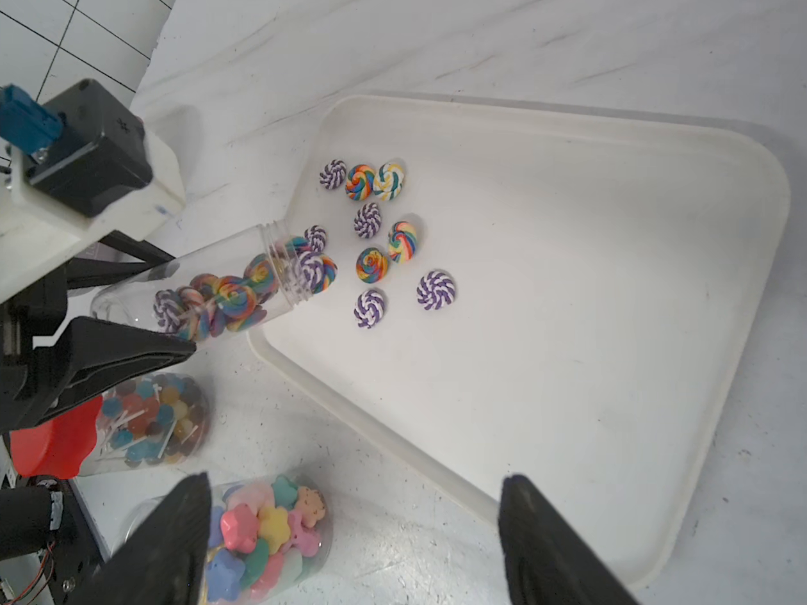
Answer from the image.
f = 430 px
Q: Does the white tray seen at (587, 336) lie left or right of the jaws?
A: right
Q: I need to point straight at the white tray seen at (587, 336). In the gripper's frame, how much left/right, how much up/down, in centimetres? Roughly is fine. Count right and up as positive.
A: (13, -6)
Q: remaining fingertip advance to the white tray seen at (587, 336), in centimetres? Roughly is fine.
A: 13
